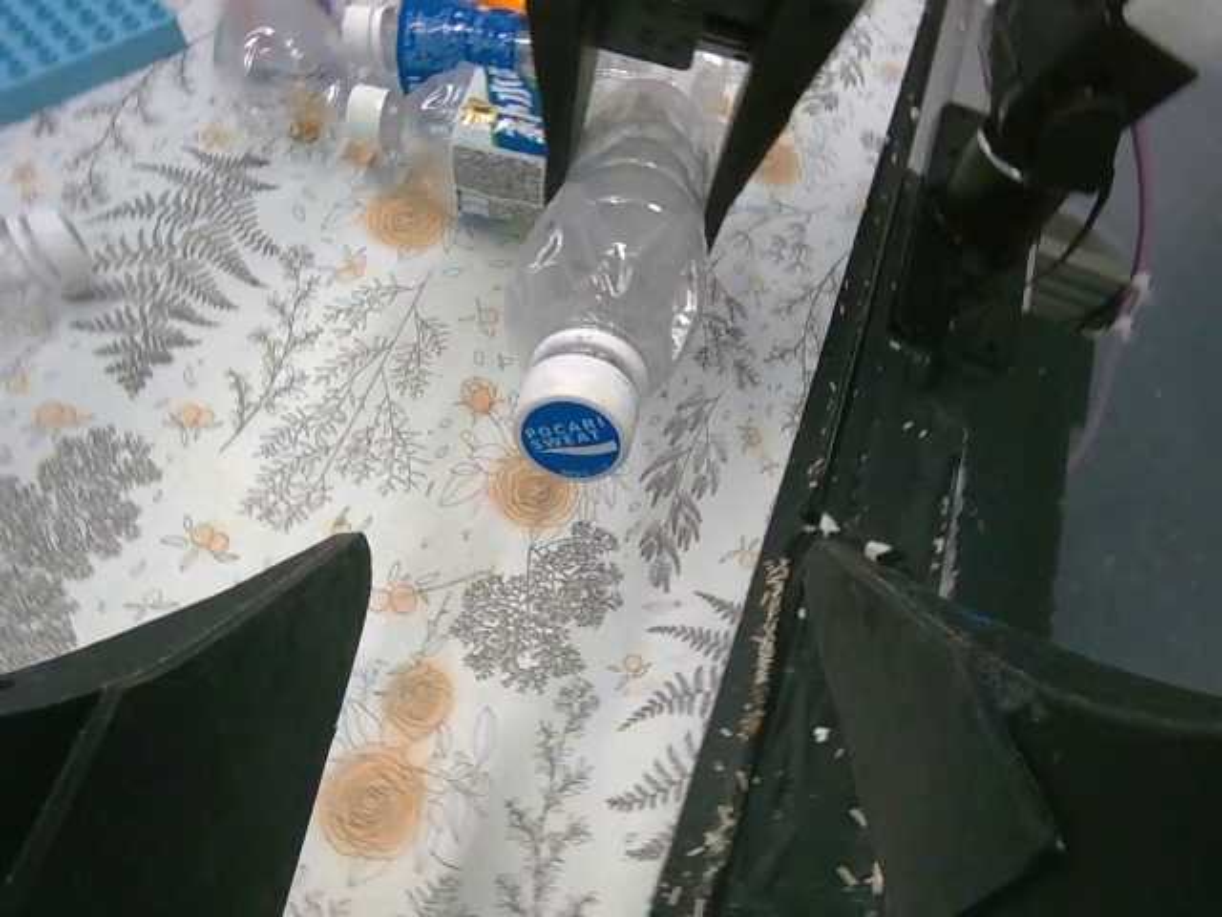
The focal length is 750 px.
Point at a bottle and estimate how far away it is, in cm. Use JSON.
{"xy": [608, 285], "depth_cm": 20.1}
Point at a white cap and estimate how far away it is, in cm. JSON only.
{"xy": [579, 402], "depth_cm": 17.5}
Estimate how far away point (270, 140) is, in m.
0.418
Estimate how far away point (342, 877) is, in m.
0.275
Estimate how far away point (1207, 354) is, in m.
0.434
